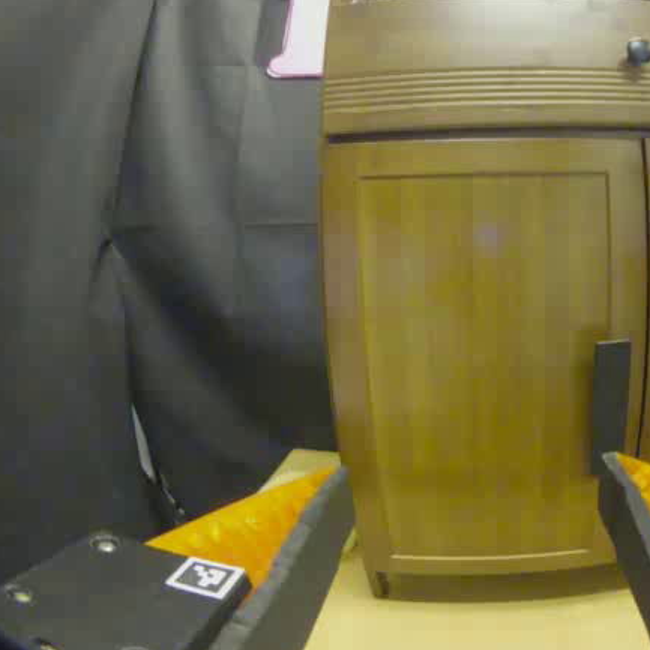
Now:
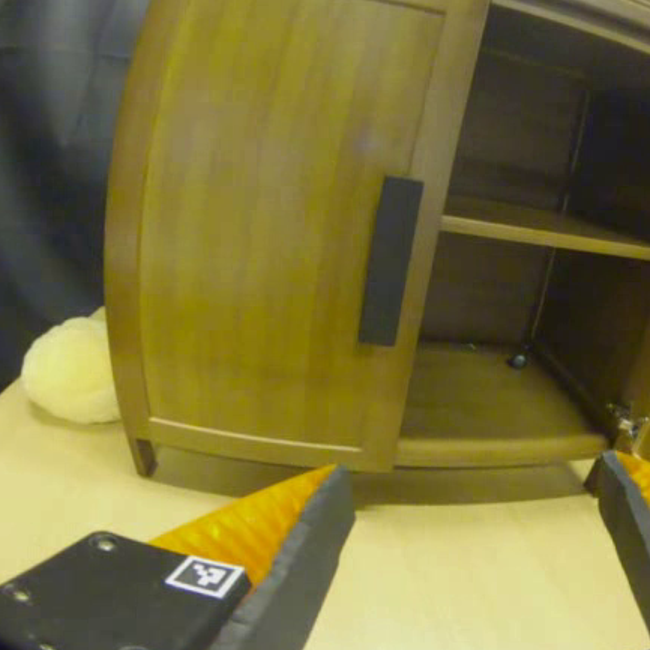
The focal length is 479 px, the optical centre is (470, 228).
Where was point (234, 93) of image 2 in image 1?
[433, 284]
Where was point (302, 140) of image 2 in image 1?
[508, 317]
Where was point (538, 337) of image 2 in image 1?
out of view
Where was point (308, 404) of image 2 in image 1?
[543, 537]
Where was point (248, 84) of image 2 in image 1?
[444, 274]
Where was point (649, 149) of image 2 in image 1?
out of view
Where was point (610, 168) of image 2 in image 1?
out of view
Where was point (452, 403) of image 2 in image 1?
out of view
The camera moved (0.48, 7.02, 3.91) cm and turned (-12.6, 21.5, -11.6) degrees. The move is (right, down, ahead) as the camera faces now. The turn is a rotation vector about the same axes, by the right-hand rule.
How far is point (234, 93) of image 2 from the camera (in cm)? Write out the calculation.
Same point in image 1: (433, 284)
Lens distortion: too large to triangulate
Depth by eye ≈ 35.2 cm
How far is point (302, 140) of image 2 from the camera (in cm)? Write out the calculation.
Same point in image 1: (508, 317)
Lens distortion: too large to triangulate
Depth by eye ≈ 37.8 cm
